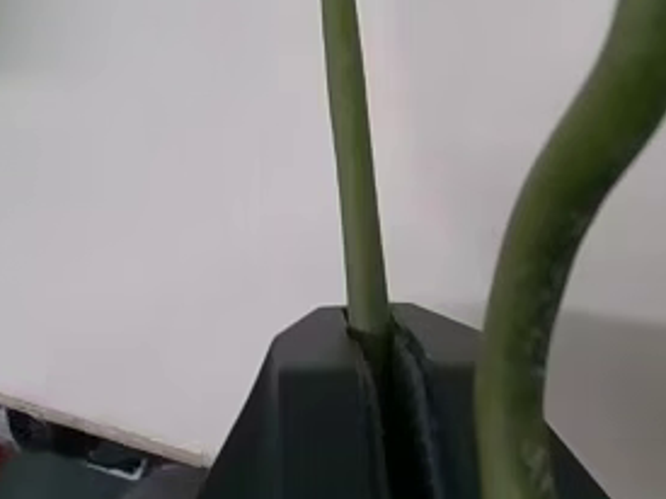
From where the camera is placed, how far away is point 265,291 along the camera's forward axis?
14.5 centimetres

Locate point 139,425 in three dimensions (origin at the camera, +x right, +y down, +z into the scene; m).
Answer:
(-0.031, 0.028, 0.151)

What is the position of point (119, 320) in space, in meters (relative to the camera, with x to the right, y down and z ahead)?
(-0.035, 0.012, 0.155)

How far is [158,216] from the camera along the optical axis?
6.05 inches

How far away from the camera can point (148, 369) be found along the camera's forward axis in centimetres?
15.2

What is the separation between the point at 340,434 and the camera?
2.73 inches

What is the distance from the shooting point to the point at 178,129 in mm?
154

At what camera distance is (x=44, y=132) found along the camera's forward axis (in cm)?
16.4

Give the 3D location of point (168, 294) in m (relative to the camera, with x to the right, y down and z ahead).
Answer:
(-0.027, 0.007, 0.152)

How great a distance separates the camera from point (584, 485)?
0.227 feet

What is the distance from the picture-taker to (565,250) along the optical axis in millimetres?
59

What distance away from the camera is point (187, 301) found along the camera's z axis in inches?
5.93
